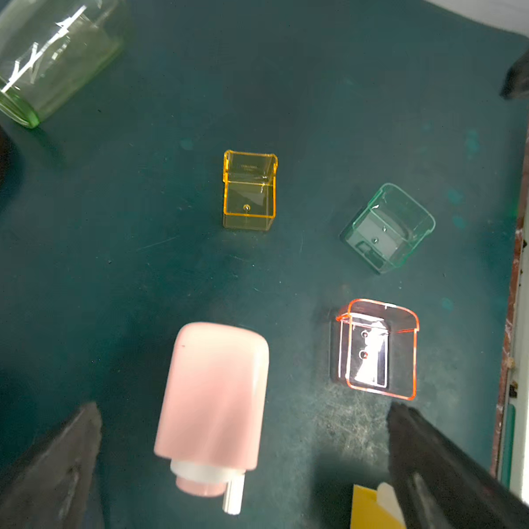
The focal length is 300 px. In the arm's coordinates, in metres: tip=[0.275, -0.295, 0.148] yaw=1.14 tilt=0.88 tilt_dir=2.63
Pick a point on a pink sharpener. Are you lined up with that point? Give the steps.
Pink sharpener: pixel (217, 393)
Where the gripper would land if it went straight down: (235, 410)
Error right in the picture ≈ -0.010 m
Error up in the picture ≈ 0.007 m
Picture right, in the arm's axes = (cos(yaw), sin(yaw)) = (cos(1.14), sin(1.14)) = (0.418, 0.909)
Picture up, in the arm's axes = (-sin(yaw), cos(yaw)) = (-0.909, 0.418)
Move = error right · picture right + error up · picture up = -0.010 · (0.418, 0.909) + 0.007 · (-0.909, 0.418) = (-0.011, -0.006) m
New position = tip + move = (0.275, -0.295) + (-0.011, -0.006) = (0.264, -0.301) m
Distance to move = √((-0.011)² + (-0.006)²) = 0.013 m
Lined up (within 0.02 m)? 0.013 < 0.02, so yes
